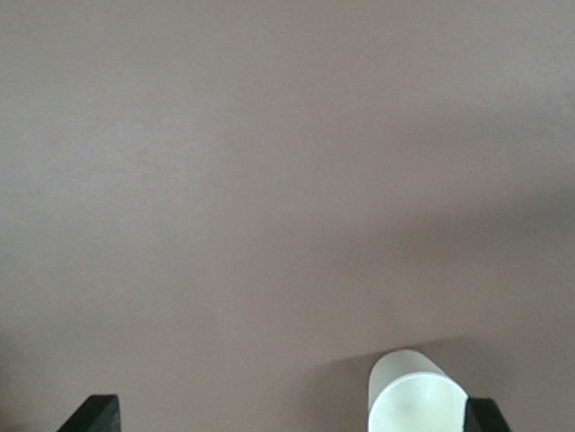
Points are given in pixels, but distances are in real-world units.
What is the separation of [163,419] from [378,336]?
0.632 feet

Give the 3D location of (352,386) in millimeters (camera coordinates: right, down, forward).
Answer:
(55, 143, 488)

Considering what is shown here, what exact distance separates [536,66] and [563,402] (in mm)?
284

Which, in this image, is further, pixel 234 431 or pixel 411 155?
pixel 234 431

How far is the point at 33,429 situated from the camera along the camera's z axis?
50.1 cm

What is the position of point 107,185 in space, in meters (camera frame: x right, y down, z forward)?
(-0.143, -0.024, 0.477)

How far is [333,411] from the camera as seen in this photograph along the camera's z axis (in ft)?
1.611

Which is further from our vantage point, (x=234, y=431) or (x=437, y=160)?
(x=234, y=431)

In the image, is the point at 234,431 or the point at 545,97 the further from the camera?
the point at 234,431

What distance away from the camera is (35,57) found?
468mm

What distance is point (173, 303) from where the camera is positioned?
48.5 cm

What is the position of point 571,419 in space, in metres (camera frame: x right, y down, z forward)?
(0.244, 0.175, 0.484)

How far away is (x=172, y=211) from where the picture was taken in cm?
47.7

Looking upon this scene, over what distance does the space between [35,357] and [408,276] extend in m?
0.314

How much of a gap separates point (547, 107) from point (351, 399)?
0.952ft

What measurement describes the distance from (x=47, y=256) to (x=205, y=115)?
17.2 cm

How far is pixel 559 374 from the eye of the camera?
481 mm

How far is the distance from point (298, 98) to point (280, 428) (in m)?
0.274

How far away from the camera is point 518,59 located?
45.4 cm

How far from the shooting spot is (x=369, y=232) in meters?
0.473

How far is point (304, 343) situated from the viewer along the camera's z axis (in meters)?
0.485
